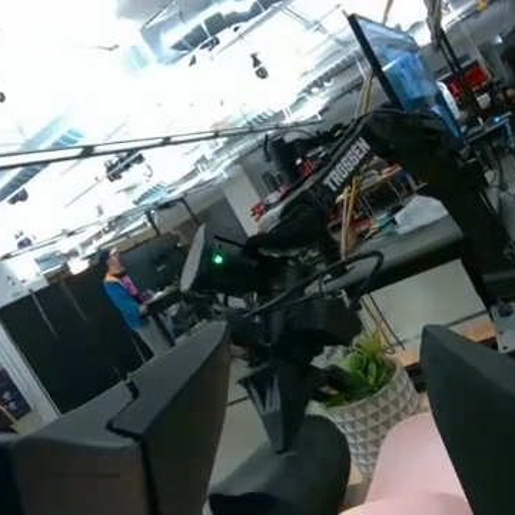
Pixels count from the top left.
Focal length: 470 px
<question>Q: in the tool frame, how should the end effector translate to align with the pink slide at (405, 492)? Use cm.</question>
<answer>7.7 cm to the right, 21.6 cm down</answer>
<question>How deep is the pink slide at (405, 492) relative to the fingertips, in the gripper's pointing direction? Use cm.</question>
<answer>approximately 16.0 cm</answer>
